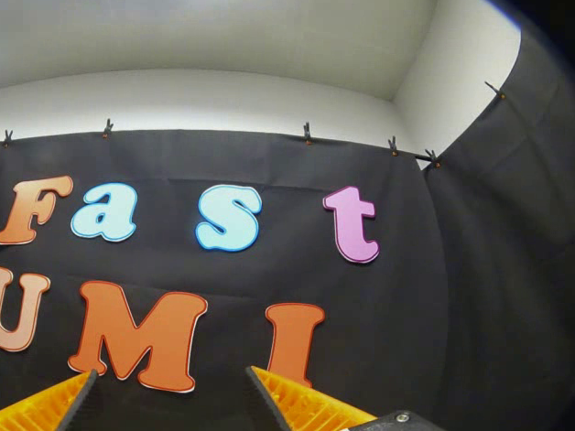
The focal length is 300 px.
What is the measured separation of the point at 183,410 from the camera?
0.597 m

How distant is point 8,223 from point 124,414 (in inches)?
33.27

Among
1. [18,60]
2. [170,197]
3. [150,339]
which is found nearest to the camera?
[150,339]

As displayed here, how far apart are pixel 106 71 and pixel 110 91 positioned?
375mm

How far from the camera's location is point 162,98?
2002mm

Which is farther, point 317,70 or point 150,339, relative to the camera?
point 317,70

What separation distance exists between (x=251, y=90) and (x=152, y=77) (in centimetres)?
81.7

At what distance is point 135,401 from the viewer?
57.2cm

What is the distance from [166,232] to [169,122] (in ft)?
4.488

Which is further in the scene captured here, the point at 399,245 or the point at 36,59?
the point at 36,59

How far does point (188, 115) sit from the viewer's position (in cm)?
195.0

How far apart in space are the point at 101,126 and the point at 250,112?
1.053 meters

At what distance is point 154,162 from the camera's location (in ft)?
3.225

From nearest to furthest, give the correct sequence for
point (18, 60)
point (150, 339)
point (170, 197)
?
point (150, 339) → point (170, 197) → point (18, 60)

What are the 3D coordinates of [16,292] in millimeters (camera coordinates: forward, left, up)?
(611, 809, -247)

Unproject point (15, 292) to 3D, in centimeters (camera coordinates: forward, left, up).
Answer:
(60.9, 81.2, -24.7)

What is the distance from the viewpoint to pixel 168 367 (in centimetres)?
63.4

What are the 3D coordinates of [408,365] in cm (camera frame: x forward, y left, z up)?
(79.8, -44.0, -47.9)

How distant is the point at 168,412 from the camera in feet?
1.912

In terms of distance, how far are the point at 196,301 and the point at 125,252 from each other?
0.905 ft

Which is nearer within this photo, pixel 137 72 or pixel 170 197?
pixel 170 197

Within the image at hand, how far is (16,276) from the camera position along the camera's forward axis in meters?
0.640

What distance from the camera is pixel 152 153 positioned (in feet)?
3.300
